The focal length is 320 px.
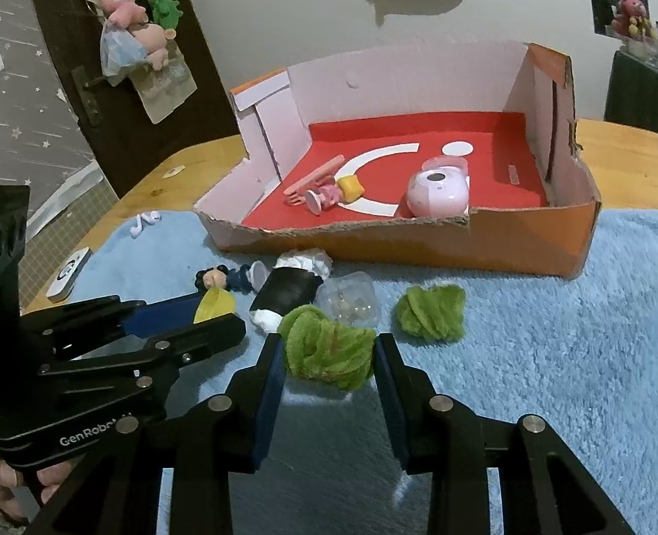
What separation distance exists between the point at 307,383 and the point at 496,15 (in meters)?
1.305

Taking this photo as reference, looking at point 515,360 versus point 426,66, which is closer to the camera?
point 515,360

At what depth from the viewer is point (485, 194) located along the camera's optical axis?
21.9cm

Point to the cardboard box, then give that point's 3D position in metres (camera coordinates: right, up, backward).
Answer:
[530, 246], at (0.106, 0.011, -0.142)

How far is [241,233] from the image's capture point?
21.4 centimetres

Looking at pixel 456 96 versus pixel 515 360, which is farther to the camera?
pixel 456 96

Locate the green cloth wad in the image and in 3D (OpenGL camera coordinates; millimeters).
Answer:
(326, 348), at (-1, -30, -113)

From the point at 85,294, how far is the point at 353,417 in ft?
1.081

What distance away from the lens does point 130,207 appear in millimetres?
467

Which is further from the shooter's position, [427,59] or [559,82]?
[427,59]

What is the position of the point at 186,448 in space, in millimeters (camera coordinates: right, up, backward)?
(-32, -41, -58)

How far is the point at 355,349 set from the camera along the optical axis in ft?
0.369

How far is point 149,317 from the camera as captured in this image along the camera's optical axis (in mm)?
162

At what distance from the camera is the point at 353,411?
0.457 ft

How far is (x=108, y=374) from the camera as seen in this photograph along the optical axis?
102mm

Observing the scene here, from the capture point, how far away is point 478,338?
14.7cm

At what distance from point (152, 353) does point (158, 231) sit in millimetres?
266

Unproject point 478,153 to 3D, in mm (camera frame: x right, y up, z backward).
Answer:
(146, 110, -268)
